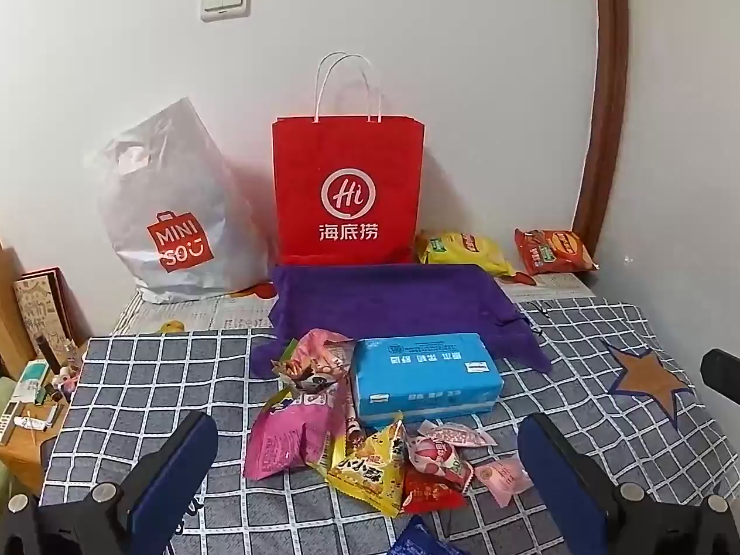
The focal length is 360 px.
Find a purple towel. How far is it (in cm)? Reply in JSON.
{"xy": [352, 300], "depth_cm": 56.4}
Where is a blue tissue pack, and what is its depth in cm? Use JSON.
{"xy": [440, 377], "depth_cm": 36.0}
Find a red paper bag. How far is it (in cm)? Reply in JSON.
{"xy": [346, 176], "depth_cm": 52.5}
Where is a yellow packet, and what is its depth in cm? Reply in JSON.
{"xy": [369, 475], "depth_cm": 28.5}
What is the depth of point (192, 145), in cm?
40.8
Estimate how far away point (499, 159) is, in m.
0.67
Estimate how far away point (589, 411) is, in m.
0.38
